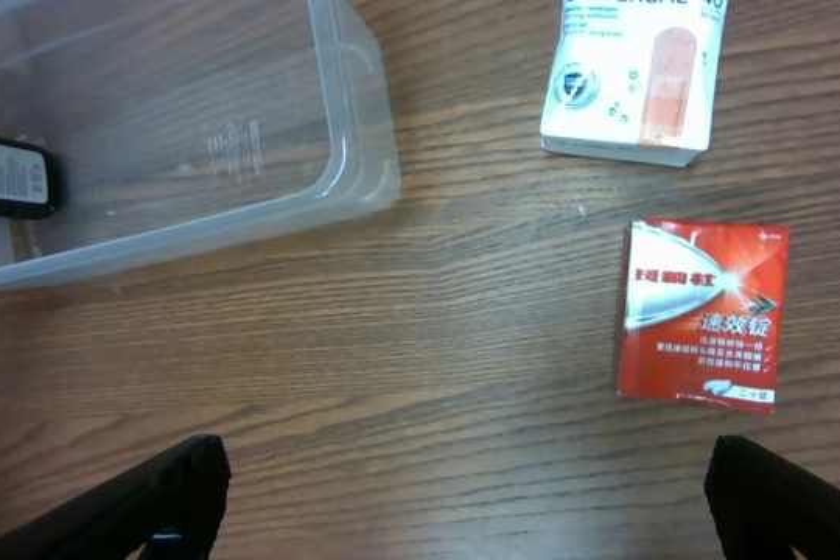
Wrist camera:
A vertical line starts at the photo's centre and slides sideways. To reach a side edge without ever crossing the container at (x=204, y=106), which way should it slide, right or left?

right

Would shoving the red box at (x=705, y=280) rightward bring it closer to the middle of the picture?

no

